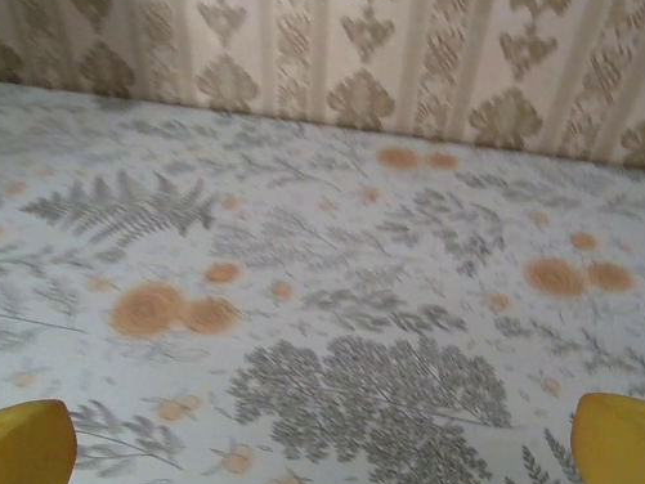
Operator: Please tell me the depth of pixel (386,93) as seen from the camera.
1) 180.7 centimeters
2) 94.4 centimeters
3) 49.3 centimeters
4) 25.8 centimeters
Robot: 3)
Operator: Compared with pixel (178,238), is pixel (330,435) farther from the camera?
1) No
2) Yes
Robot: 1)
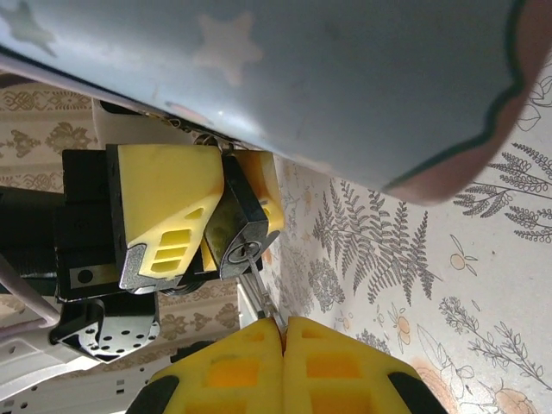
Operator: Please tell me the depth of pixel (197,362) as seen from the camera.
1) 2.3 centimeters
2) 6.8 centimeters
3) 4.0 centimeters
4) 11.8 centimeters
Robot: 2)
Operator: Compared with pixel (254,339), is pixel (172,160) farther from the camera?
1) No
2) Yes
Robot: 2)
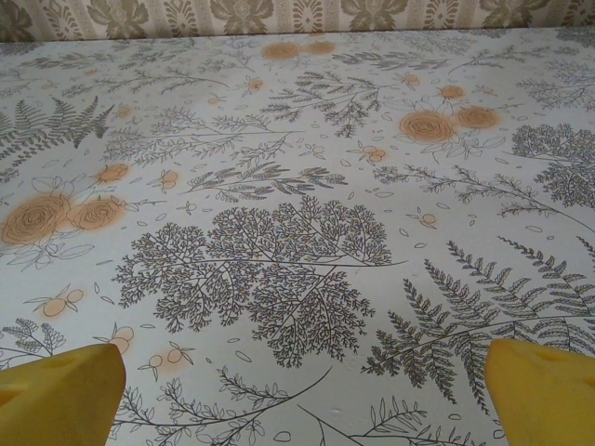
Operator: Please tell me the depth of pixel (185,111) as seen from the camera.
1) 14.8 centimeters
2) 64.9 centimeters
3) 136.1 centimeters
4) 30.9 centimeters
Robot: 4)
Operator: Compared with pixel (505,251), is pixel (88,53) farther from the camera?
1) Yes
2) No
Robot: 1)
